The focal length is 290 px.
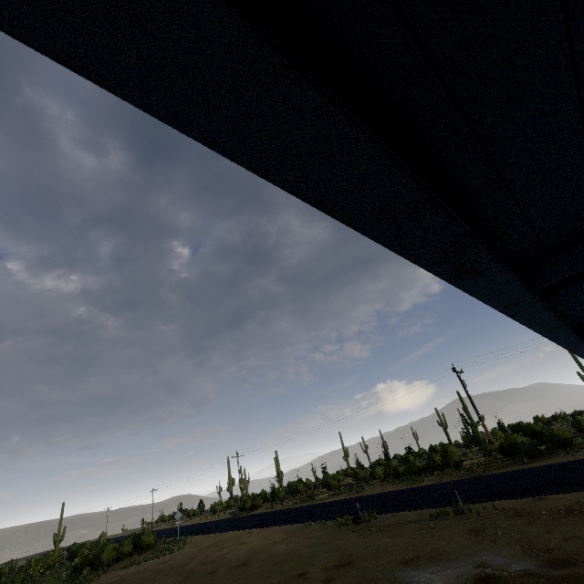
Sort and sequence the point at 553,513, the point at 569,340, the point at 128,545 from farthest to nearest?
the point at 128,545, the point at 553,513, the point at 569,340

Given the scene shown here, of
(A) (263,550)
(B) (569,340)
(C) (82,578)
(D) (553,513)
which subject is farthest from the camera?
(C) (82,578)

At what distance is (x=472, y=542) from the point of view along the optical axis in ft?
32.1

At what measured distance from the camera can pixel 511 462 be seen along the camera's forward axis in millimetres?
22047

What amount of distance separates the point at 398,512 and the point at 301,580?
26.4 ft

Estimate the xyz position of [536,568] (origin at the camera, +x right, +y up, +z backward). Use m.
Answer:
(6.05, -6.86, -7.23)

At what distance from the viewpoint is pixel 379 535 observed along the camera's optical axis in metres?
13.4

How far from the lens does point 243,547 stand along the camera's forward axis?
19.0m

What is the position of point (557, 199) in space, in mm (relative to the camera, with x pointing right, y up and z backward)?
(1510, 528, -1663)

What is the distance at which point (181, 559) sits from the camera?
21.2 metres

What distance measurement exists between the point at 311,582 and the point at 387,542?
3756 mm

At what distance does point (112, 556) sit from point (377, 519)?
25920 mm

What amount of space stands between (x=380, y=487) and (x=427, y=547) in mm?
21243

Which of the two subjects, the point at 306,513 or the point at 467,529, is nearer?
the point at 467,529

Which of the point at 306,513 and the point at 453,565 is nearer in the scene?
the point at 453,565

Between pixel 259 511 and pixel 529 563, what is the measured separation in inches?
1624

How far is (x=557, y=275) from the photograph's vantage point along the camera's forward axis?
222 cm

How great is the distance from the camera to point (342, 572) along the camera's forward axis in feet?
34.3

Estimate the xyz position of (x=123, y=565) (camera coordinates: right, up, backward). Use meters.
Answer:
(-13.92, -22.59, -24.14)

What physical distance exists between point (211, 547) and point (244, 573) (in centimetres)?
1135

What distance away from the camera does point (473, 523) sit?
37.5 ft

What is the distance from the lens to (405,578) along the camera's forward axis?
868 centimetres

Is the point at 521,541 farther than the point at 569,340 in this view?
Yes
